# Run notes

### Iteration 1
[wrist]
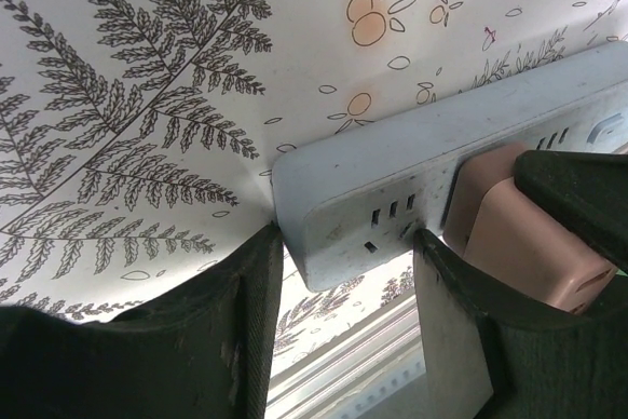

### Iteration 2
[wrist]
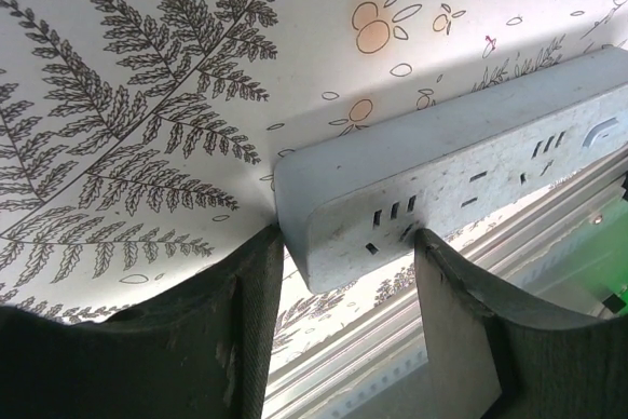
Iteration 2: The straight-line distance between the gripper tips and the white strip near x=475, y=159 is 51 mm.
